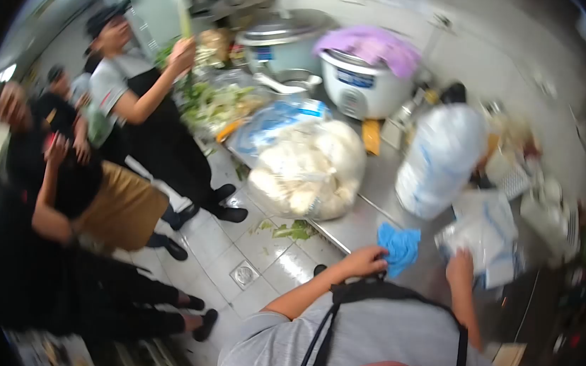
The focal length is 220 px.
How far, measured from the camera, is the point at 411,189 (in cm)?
45.8

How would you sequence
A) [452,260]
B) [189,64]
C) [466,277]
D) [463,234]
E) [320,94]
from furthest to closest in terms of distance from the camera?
[320,94] → [189,64] → [463,234] → [452,260] → [466,277]

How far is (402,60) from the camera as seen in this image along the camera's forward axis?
517 millimetres

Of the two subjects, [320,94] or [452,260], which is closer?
[452,260]

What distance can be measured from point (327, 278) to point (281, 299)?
0.340 feet

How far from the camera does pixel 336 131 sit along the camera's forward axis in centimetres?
54.8

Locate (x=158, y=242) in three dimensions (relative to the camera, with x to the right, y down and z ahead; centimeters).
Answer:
(-99.3, 43.0, 132.9)

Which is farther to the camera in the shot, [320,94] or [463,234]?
[320,94]

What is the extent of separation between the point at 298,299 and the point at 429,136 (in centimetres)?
39.8

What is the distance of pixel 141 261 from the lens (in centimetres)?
129.8

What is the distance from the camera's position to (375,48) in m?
0.511

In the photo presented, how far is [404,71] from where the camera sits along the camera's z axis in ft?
1.706

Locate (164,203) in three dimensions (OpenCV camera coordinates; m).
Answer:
(-0.758, 0.117, 1.112)

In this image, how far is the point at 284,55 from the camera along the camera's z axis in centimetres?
76.1

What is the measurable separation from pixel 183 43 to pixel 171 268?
142.7 cm

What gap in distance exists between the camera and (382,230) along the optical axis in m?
0.507

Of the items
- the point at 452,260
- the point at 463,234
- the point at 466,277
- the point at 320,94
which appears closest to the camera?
the point at 466,277

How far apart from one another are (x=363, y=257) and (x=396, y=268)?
0.108 metres

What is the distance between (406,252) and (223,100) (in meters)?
0.842

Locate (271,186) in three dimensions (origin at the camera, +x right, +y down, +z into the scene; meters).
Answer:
(-0.052, 0.009, 0.520)

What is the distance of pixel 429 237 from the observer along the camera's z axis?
0.468m

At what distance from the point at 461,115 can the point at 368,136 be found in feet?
1.319

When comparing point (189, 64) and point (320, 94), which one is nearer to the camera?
point (189, 64)
